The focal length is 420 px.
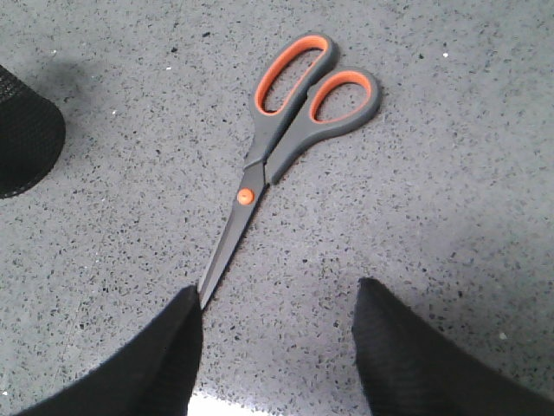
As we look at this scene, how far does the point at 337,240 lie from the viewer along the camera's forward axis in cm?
24.9

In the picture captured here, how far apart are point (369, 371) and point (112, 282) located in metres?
0.203

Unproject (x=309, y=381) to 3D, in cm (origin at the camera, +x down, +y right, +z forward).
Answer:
(9.7, 1.5, 22.6)

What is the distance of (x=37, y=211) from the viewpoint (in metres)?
0.291

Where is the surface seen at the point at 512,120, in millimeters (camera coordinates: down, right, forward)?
(-46, 138, 254)

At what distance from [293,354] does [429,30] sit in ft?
0.738

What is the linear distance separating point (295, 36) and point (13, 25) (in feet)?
0.792

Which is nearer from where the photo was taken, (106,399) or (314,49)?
(106,399)

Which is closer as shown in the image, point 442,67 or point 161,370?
point 161,370

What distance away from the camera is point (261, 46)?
30.7 cm

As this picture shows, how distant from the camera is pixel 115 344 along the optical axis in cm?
25.0

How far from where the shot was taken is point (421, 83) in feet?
0.898

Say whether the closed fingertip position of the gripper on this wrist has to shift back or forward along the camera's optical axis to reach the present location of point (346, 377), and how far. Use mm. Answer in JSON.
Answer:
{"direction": "forward", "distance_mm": 106}

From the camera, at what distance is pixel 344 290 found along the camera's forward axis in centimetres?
23.8

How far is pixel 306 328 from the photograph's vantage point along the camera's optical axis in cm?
23.5

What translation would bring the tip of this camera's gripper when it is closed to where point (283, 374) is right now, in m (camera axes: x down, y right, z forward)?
(0.063, 0.001, 0.112)

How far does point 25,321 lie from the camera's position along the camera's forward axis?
26.5cm

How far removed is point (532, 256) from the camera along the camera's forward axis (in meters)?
0.227

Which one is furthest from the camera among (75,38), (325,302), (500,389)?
(75,38)

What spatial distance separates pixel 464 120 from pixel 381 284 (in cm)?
18.9

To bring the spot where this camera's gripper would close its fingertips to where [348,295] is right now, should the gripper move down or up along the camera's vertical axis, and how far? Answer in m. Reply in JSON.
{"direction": "down", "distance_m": 0.022}

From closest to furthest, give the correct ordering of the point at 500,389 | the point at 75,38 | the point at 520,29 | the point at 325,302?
the point at 500,389, the point at 325,302, the point at 520,29, the point at 75,38

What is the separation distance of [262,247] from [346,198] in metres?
0.059

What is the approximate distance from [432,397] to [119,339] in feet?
0.742

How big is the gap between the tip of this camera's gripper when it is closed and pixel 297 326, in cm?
12.6

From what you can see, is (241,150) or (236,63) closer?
(241,150)

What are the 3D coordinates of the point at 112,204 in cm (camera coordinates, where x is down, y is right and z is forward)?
(0.3, -11.2, 28.3)
